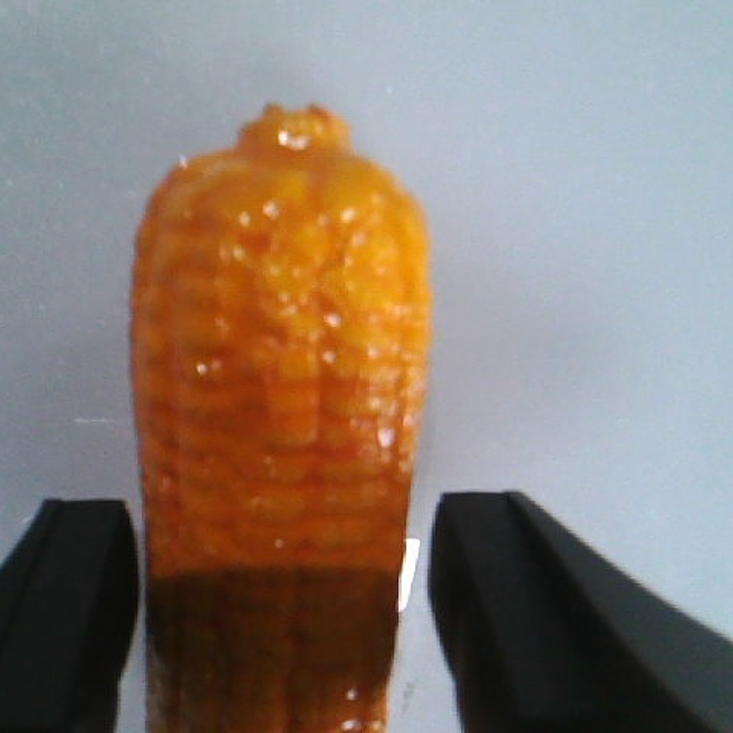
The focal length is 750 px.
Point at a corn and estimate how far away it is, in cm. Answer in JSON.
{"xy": [283, 297], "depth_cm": 9.4}
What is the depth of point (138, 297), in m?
0.106
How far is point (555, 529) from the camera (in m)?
0.097
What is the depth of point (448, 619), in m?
0.102
